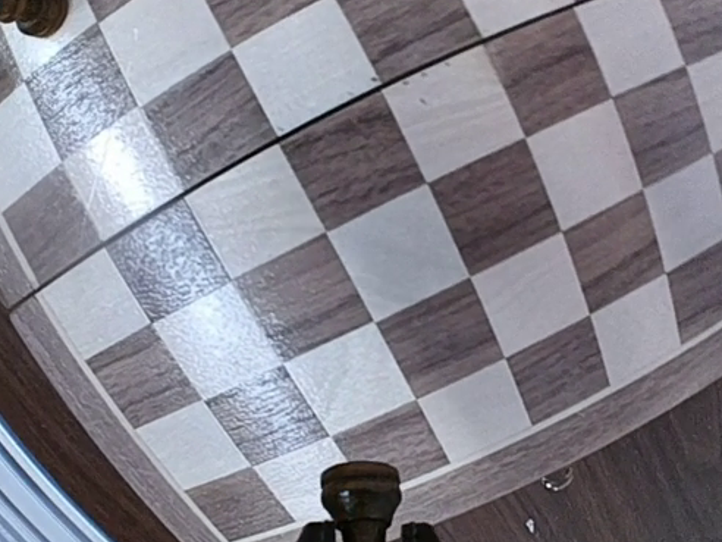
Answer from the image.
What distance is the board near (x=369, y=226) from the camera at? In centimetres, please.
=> About 13.6 cm.
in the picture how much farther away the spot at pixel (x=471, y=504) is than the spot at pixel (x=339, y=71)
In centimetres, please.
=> About 4.2 cm.
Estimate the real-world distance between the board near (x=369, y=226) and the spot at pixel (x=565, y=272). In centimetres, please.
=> About 6.1 cm.
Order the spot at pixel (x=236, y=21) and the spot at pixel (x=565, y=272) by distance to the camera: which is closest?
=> The spot at pixel (x=236, y=21).
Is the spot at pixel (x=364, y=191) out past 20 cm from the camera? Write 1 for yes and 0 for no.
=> 0
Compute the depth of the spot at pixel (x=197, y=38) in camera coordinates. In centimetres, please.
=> About 12.0 cm.
